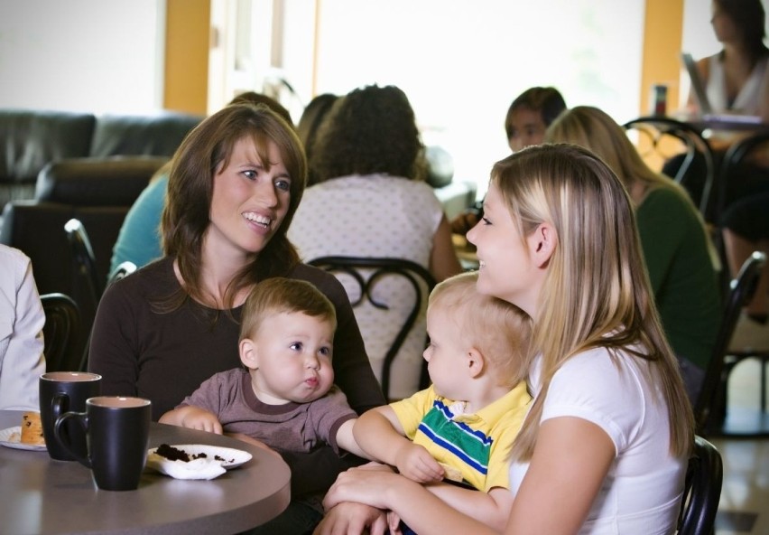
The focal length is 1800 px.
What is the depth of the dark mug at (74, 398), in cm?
230.0
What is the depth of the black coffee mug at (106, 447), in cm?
217.9
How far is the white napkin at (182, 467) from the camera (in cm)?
225.3
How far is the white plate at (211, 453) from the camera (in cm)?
233.5
